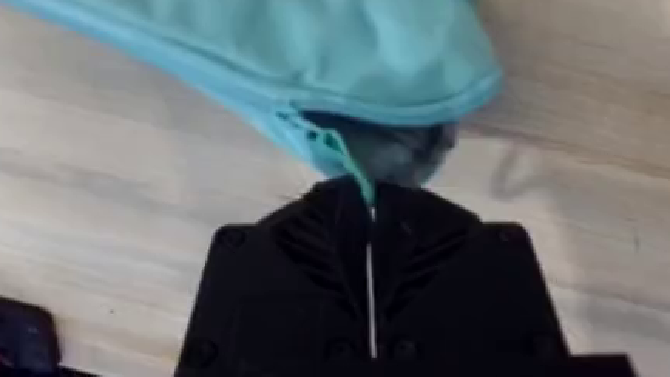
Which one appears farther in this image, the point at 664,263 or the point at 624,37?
the point at 664,263

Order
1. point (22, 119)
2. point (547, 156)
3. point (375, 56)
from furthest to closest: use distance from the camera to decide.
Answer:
point (22, 119) > point (547, 156) > point (375, 56)

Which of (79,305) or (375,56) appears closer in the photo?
(375,56)

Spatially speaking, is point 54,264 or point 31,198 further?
point 54,264

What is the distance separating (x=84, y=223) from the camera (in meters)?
0.396

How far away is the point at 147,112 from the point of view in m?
0.331

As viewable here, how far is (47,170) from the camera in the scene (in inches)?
14.76

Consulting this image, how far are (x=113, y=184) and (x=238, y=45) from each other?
202 mm

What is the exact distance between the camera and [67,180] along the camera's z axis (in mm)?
376

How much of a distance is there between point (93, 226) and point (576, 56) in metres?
0.323

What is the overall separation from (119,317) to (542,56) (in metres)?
0.361

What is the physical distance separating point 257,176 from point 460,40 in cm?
16.5

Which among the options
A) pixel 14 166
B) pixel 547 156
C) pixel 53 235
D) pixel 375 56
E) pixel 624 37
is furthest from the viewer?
pixel 53 235

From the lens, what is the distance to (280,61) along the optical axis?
208 millimetres

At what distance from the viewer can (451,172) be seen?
0.309 metres

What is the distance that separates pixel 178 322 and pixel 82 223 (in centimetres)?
10.2

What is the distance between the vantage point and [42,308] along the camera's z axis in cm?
46.2

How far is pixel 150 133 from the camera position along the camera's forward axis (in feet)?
1.115

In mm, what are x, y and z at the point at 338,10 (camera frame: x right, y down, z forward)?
(1, -67, 208)

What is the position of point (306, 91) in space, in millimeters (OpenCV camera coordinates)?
(-10, -35, 202)

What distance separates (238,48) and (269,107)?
2.4 centimetres

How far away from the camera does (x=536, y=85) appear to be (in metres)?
0.270

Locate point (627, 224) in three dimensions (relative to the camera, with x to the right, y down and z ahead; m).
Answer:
(0.161, 0.020, 0.304)
